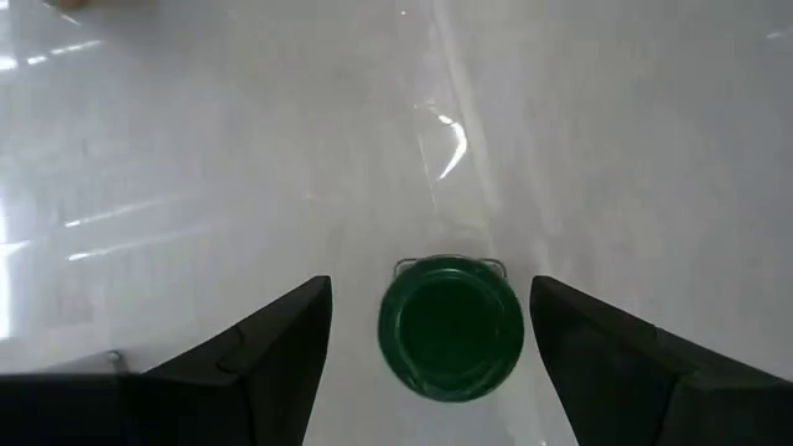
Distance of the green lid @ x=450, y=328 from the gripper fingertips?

about 13 mm

